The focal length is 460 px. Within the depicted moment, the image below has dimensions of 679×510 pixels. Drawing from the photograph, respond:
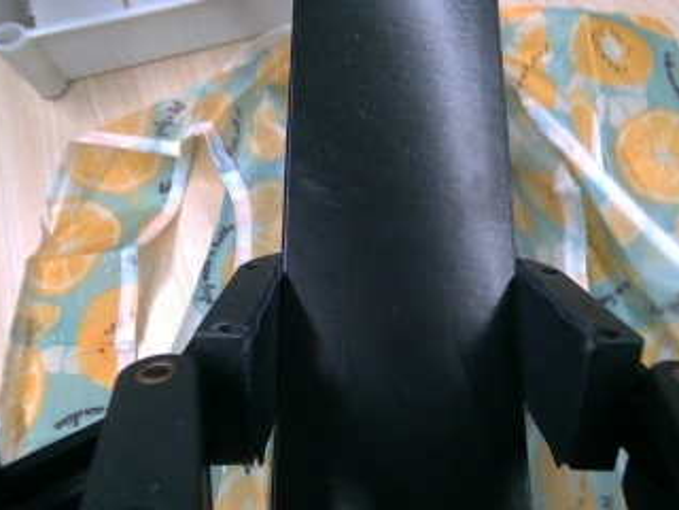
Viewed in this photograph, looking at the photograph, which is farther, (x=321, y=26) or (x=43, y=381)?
(x=43, y=381)

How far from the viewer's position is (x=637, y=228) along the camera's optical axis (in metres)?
0.167

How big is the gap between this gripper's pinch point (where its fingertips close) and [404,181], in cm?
2.7

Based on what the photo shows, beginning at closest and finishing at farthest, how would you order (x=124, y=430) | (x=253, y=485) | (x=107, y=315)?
(x=124, y=430), (x=253, y=485), (x=107, y=315)

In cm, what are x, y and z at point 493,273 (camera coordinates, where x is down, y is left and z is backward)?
(0.4, -3.1, -9.1)

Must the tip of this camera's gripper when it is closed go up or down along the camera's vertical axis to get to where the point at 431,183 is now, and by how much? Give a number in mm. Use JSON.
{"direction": "up", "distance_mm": 21}

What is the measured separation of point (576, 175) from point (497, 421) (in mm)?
121

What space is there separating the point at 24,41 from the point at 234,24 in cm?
10.1

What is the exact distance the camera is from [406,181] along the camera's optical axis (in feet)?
0.314

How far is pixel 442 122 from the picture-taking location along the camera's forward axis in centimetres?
9.9

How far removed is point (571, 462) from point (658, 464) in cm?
1.4

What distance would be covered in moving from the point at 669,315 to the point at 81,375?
0.238m

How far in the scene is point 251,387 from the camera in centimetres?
7.1

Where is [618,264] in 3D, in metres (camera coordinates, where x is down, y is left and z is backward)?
(0.004, -0.108, -0.175)

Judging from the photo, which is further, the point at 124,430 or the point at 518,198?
the point at 518,198

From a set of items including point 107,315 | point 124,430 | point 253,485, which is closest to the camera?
point 124,430

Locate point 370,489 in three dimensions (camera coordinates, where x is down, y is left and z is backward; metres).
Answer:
(0.042, -0.006, -0.082)

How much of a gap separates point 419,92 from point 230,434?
78mm

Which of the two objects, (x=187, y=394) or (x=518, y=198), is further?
(x=518, y=198)

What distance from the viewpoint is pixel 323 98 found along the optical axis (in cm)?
10.1

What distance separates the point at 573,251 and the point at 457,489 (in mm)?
129

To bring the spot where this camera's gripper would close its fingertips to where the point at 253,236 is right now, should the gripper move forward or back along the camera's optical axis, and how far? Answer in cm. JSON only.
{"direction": "forward", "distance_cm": 6.8}

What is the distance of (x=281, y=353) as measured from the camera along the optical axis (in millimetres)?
88

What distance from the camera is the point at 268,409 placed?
3.13 inches

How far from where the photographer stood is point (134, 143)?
220mm

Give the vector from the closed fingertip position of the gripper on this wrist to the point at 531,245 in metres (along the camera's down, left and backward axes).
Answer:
(-0.010, -0.068, -0.076)

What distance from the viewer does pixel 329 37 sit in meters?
0.106
